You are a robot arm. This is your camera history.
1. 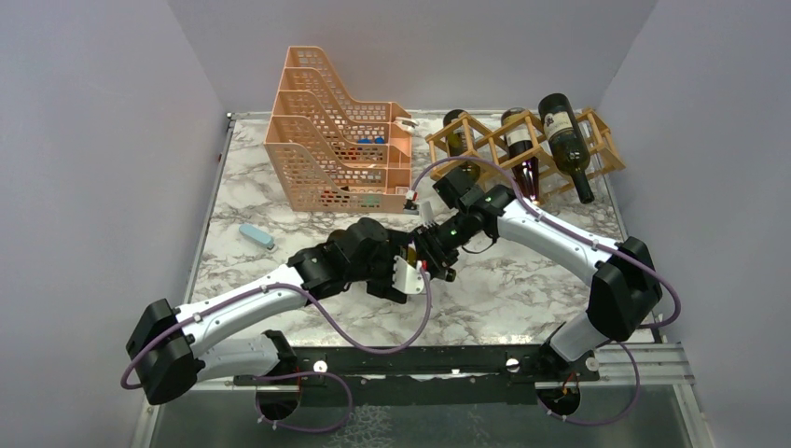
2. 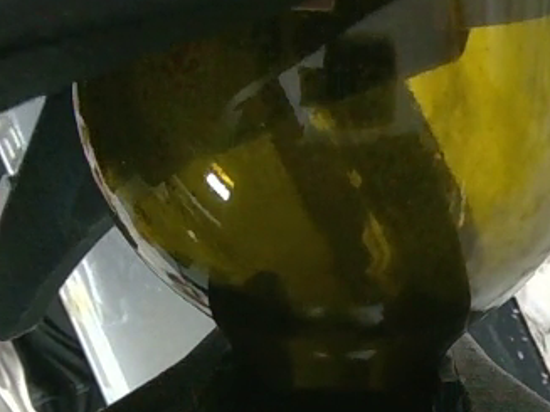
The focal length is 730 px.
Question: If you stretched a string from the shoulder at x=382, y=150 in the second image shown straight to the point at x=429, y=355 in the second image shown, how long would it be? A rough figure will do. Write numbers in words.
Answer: thirty-eight millimetres

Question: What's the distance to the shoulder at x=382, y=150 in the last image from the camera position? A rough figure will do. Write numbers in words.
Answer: seventy-seven millimetres

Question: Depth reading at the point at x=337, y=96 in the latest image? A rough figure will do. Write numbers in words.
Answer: seventy-five millimetres

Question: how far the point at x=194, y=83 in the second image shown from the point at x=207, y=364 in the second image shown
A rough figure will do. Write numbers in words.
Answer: forty-six millimetres

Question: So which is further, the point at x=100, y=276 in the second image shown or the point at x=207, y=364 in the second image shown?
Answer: the point at x=100, y=276 in the second image shown

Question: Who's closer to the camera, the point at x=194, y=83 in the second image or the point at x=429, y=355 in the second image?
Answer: the point at x=194, y=83 in the second image

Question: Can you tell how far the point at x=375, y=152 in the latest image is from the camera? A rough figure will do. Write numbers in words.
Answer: seventy-seven millimetres

